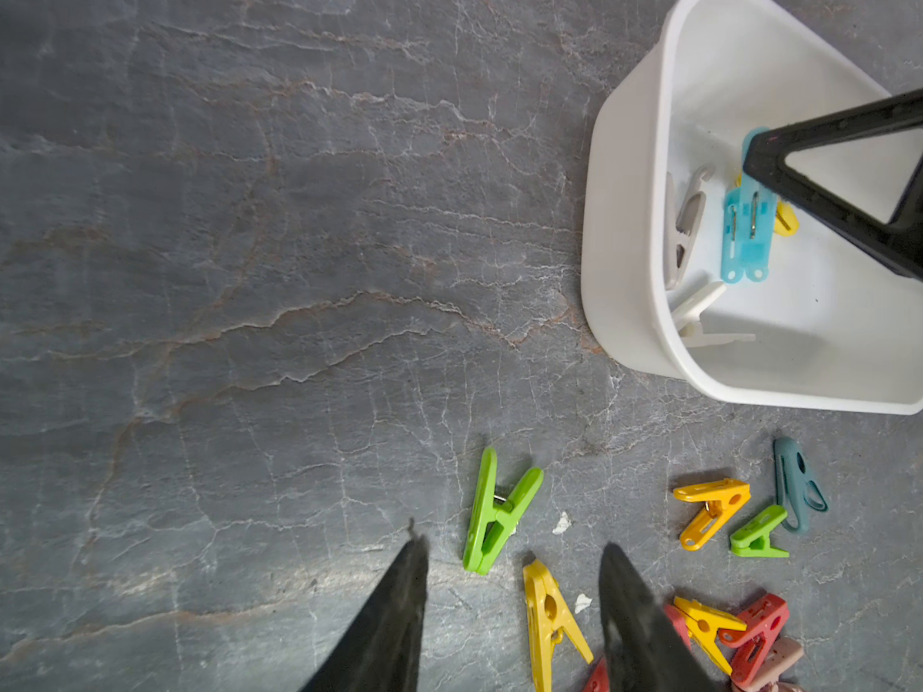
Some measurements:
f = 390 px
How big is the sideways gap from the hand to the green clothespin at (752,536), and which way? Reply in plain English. The lateral move that lines the hand up with the green clothespin at (752,536) is 151 mm to the right.
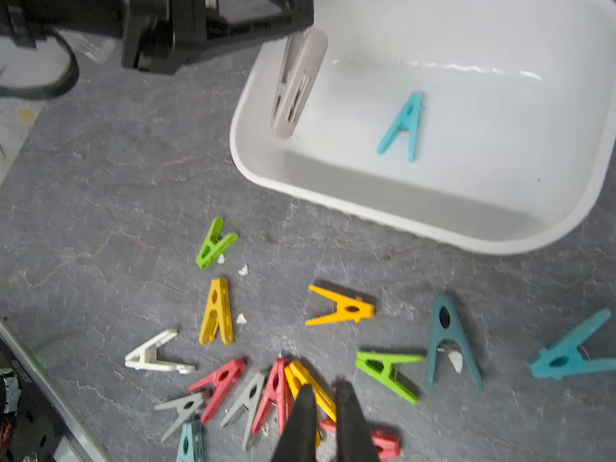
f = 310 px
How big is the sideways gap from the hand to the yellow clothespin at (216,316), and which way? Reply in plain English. The lateral move that lines the hand up with the yellow clothespin at (216,316) is 96 mm to the left.
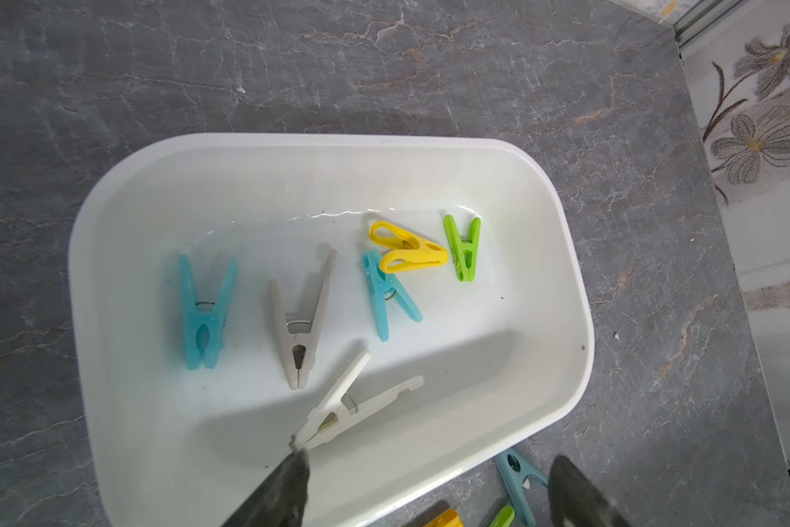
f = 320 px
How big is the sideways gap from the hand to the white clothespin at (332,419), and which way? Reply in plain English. The lateral move that lines the hand up with the white clothespin at (332,419) is 54 mm to the left.
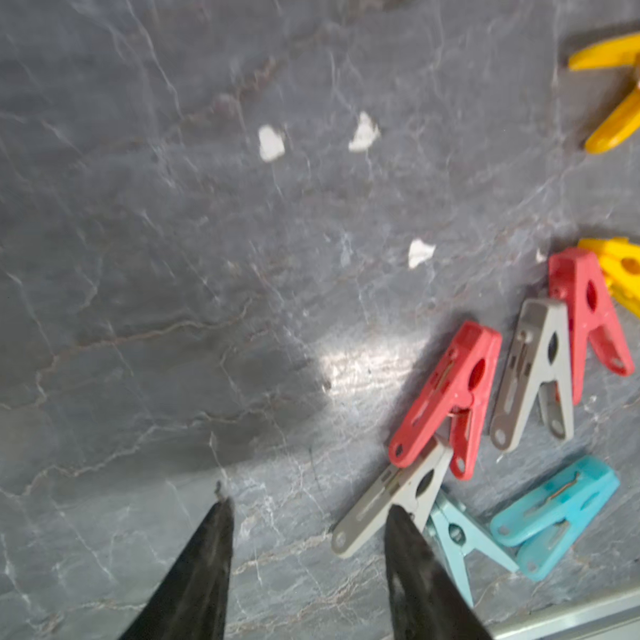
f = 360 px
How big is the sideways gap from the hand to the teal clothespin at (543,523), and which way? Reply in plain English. The lateral move that lines the hand up with the teal clothespin at (543,523) is 99 mm to the right.
